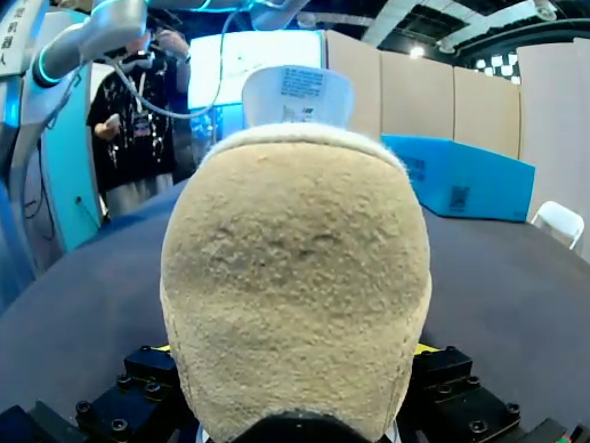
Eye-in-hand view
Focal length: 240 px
Based on this photo, what's the distance between pixel (279, 212) and pixel (395, 126)? In centimetres, please. Format: JSON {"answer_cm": 247.0}
the depth at pixel (279, 212)? In centimetres, please. Format: JSON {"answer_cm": 5.3}
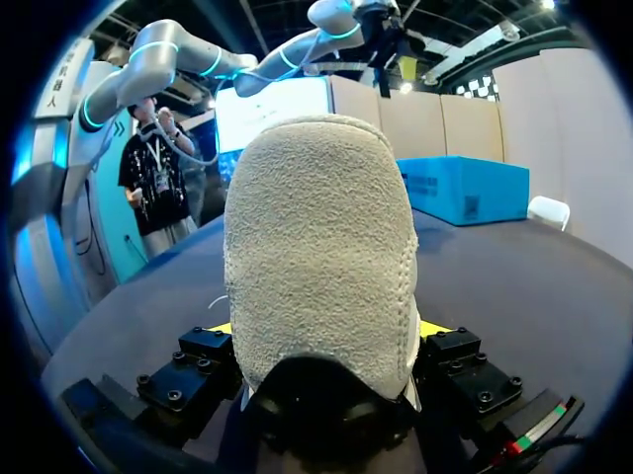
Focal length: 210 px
Based on this photo, what's the distance between pixel (479, 383) and pixel (238, 273)? In centimetres, please. Format: JSON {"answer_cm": 8.4}
the depth at pixel (479, 383)? In centimetres, please. Format: JSON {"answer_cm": 4.2}
